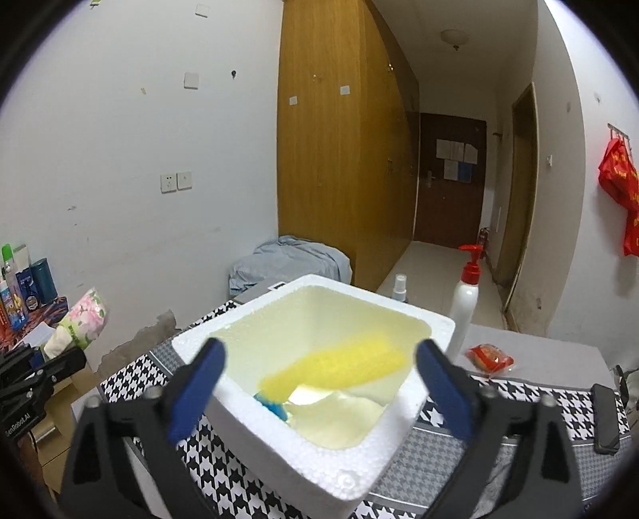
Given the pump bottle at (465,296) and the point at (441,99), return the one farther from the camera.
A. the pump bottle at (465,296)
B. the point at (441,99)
B

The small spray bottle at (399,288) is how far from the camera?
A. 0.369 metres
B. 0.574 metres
A

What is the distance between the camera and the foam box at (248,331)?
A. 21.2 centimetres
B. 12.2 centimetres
A

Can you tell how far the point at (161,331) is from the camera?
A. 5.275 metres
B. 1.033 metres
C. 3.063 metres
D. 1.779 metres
B

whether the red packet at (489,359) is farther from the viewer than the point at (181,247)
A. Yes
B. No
B

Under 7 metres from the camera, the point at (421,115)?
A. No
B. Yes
B

